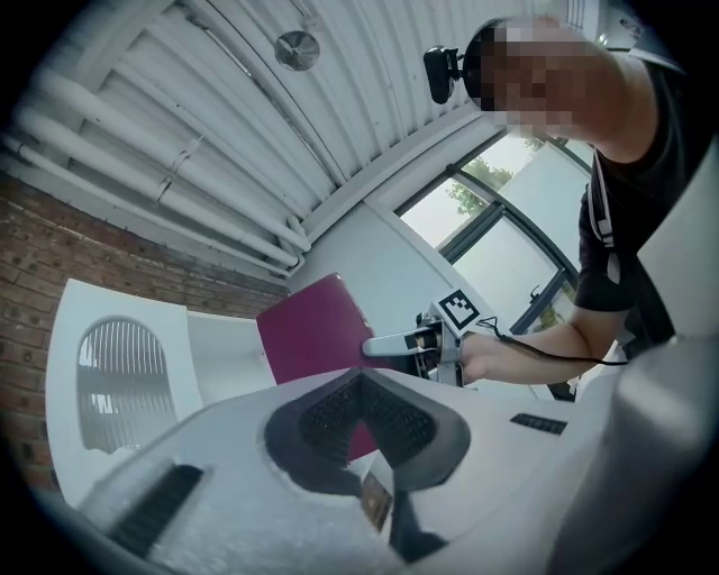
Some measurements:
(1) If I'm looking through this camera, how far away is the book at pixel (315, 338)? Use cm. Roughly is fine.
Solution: 25 centimeters.
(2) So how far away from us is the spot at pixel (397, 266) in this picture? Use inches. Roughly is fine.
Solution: Its depth is about 47 inches.
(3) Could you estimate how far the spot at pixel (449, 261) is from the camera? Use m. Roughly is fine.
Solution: Around 1.33 meters.
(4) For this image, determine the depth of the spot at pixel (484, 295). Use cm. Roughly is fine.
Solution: That's 119 centimeters.
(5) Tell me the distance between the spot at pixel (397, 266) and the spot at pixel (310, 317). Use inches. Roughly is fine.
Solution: Straight line: 40 inches.
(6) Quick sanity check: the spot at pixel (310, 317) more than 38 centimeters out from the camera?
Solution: no
